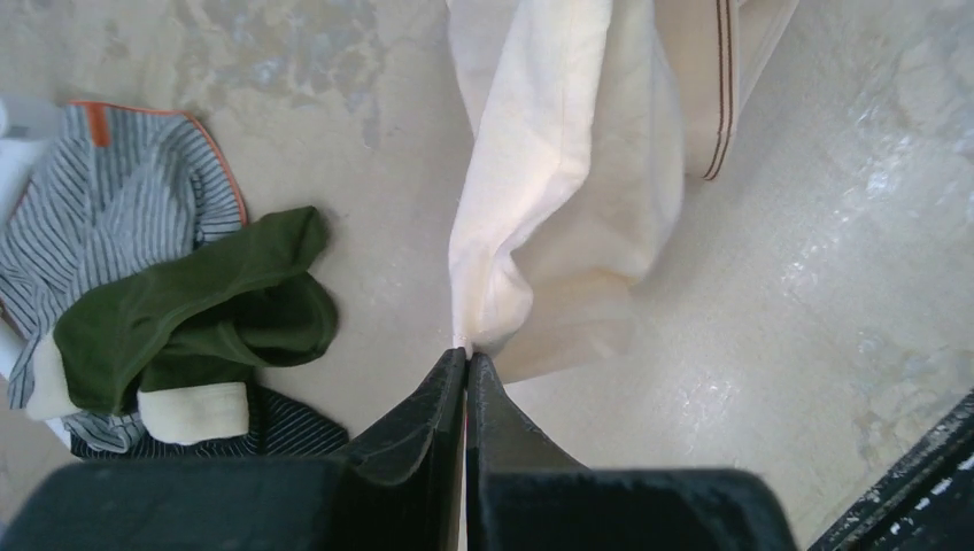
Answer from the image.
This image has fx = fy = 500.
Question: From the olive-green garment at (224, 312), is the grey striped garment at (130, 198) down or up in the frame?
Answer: up

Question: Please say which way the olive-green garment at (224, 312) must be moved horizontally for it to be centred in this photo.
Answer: right

